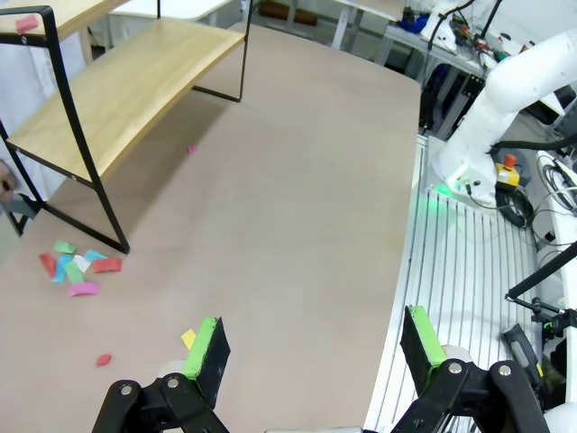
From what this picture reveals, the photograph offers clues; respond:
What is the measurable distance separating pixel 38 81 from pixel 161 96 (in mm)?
365

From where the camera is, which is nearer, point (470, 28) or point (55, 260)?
point (55, 260)

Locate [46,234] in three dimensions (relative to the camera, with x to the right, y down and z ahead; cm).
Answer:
(-40.0, 2.1, 42.5)

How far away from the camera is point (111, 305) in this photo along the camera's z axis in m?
0.394

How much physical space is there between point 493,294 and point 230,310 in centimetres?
63.6

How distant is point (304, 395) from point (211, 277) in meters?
0.205

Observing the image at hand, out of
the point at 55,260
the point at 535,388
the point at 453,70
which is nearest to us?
the point at 55,260

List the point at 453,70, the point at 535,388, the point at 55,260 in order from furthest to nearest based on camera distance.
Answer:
1. the point at 453,70
2. the point at 535,388
3. the point at 55,260

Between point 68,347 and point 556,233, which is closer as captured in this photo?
point 68,347

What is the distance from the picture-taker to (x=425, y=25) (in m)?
1.619

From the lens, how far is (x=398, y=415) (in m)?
0.504

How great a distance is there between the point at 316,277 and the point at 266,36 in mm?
752

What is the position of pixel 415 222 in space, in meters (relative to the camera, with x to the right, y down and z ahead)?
(0.297, 0.001, 0.760)

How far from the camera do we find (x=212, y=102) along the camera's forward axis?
2.143 feet

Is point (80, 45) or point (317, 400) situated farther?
point (80, 45)

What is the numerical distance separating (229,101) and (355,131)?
279 millimetres

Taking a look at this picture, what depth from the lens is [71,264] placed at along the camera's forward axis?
16.09 inches

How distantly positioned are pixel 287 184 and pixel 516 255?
69.2 cm

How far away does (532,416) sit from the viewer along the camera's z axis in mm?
62

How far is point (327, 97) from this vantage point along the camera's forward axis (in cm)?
73.3

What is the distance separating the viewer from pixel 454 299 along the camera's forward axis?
0.661m

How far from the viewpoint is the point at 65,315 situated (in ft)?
1.210

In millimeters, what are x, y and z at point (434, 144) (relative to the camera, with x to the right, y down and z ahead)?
(438, -240, 935)
